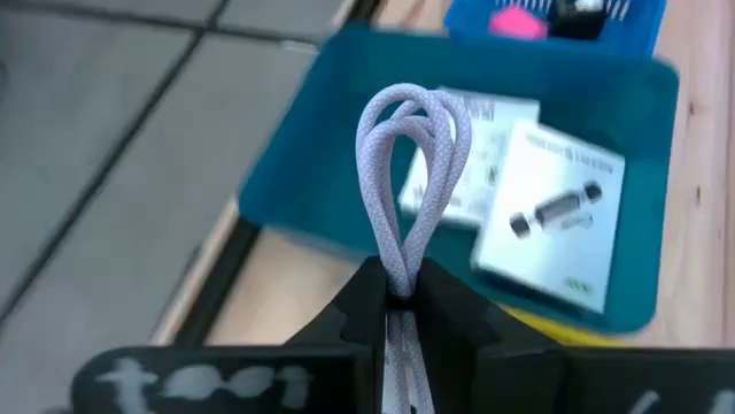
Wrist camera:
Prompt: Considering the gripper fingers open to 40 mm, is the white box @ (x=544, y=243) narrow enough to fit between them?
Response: No.

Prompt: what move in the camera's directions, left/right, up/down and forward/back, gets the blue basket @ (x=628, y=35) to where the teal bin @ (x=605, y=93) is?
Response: Left: 38 mm, then down: 58 mm, then back: 29 mm.

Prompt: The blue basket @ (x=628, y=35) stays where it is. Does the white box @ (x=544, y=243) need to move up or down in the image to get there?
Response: Up.

